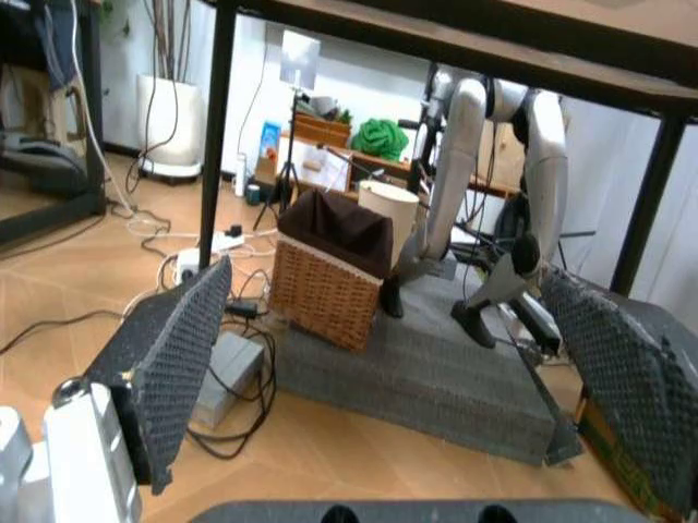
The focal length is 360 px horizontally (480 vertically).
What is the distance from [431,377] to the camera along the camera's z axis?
3.267ft

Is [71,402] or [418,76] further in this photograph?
[418,76]

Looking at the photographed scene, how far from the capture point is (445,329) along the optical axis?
124.2cm

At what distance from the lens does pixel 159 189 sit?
223.5cm

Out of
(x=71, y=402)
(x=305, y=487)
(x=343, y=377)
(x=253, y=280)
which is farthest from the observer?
(x=253, y=280)

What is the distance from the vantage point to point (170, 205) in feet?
6.74

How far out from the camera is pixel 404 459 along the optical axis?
90.0 cm

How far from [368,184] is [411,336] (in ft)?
1.77

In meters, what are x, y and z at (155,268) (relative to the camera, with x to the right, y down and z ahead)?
(-0.769, 0.018, 1.408)

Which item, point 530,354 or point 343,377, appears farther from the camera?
point 530,354

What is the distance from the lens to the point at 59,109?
1.90 metres

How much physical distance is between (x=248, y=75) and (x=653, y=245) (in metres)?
2.41

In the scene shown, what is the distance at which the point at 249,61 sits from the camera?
2.50 metres

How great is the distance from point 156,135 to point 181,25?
2.120 ft

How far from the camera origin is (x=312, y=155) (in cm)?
229.7

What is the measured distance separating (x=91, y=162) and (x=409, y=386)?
163.4cm

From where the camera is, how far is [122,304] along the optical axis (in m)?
1.17

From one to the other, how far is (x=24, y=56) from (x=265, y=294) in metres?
1.64

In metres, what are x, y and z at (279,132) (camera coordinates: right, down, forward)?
(-0.456, -0.659, 2.383)

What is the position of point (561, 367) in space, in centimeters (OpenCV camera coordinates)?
(88.7, 32.7, 146.1)

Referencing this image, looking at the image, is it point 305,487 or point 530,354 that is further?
point 530,354

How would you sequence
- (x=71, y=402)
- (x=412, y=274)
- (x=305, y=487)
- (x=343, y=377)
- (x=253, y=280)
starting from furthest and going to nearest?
(x=253, y=280) → (x=412, y=274) → (x=343, y=377) → (x=305, y=487) → (x=71, y=402)

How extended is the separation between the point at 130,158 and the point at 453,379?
8.856 ft
